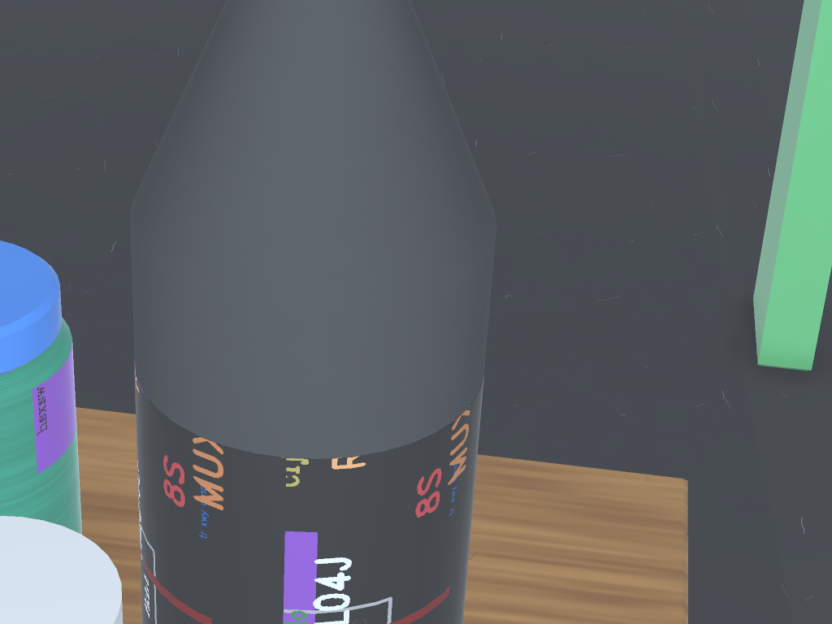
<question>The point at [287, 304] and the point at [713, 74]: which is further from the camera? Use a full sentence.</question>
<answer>Looking at the point at [287, 304] and the point at [713, 74], the one further back is the point at [713, 74].</answer>
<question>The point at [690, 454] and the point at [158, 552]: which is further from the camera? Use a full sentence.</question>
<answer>Looking at the point at [690, 454] and the point at [158, 552], the one further back is the point at [690, 454].</answer>
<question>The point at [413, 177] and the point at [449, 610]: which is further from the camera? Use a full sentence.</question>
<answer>Looking at the point at [413, 177] and the point at [449, 610], the one further back is the point at [449, 610].</answer>
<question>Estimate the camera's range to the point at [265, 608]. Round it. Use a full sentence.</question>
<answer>Along the camera's viewing axis, the point at [265, 608] is 15 in out.</answer>
